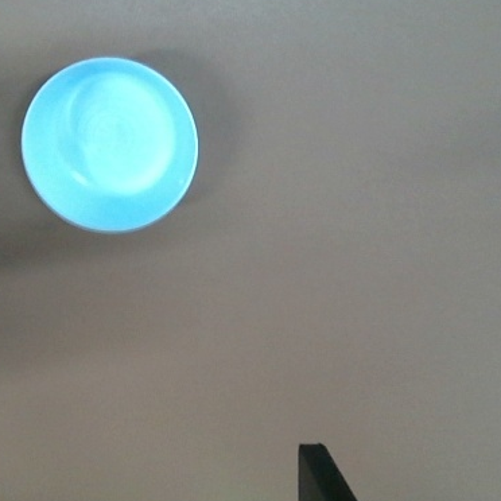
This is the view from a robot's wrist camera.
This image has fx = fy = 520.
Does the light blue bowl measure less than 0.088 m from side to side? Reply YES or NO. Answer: NO.
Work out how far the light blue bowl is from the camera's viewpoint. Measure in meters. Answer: 0.391 m.
